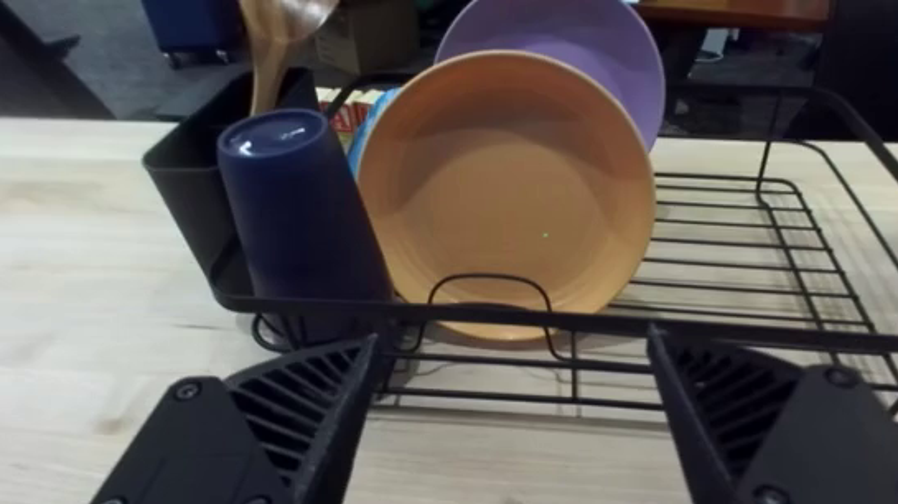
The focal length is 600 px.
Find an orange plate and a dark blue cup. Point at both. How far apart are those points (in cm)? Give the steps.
Orange plate: pixel (505, 178), depth: about 36.4 cm
Dark blue cup: pixel (304, 224), depth: about 28.4 cm
Offset across the image: about 10.1 cm
Depth offset = 36.4 - 28.4 = 8.0 cm
Straight-line distance = sqrt(offset across the image^2 + depth offset^2) = sqrt(10.1^2 + 8.0^2) = 12.9 cm
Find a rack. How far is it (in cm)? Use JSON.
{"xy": [742, 247], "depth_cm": 48.8}
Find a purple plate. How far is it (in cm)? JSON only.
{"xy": [589, 33], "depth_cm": 43.8}
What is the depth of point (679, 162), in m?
0.595
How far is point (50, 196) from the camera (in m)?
0.548
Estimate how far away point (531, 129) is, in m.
0.350
